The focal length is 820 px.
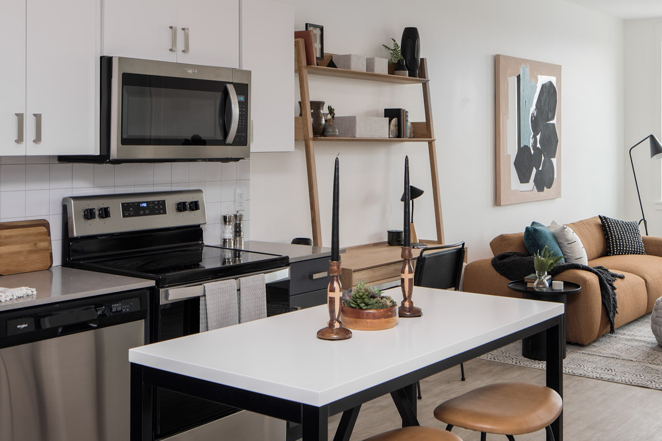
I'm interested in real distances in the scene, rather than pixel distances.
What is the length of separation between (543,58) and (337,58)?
123 inches

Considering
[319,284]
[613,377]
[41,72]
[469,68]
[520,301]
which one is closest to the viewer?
[520,301]

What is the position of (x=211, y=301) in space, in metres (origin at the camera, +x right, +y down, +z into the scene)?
(-0.47, 0.32, 3.28)

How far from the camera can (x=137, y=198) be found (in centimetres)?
366

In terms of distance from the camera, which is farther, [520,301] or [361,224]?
[361,224]

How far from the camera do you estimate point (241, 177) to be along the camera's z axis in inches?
169

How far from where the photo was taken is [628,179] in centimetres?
896

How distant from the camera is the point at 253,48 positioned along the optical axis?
3898 mm

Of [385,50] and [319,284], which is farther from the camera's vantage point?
[385,50]

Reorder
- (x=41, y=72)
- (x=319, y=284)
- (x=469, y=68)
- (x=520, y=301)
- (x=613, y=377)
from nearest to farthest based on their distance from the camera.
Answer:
(x=520, y=301), (x=41, y=72), (x=319, y=284), (x=613, y=377), (x=469, y=68)

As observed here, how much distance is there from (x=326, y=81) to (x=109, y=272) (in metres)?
2.06

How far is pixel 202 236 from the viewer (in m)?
4.04

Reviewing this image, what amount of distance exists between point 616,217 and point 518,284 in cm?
409

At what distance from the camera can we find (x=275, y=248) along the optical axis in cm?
398

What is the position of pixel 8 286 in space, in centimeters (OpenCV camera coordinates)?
(-114, 24, 298)

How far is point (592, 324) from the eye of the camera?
556cm

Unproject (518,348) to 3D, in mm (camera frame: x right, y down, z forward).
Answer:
(1333, 913, 5762)

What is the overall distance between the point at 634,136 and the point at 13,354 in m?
7.64

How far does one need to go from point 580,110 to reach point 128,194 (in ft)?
18.1

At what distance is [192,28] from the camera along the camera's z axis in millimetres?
3605

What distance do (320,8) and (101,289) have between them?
2519mm

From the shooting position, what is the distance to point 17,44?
3009 mm

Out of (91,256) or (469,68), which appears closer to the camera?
(91,256)
